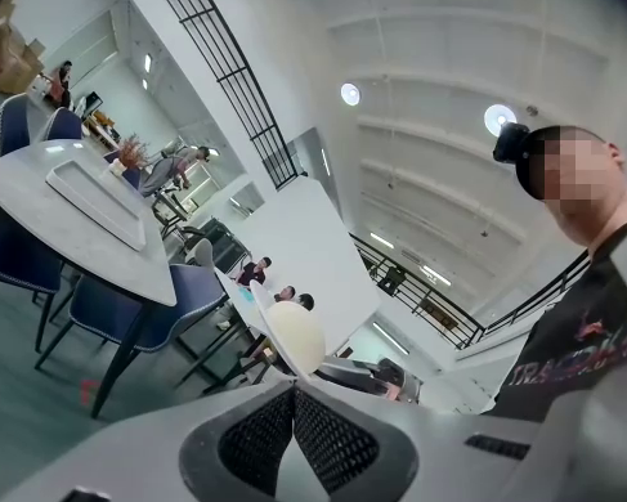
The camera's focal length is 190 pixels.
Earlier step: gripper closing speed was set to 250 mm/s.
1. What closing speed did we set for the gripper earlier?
It was set to 250 mm/s.
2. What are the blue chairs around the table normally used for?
They're for people to sit on.
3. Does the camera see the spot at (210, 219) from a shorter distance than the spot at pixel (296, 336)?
No.
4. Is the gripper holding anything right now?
No, there's nothing visible held between its jaws.
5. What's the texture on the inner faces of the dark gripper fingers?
A grid of small raised bumps
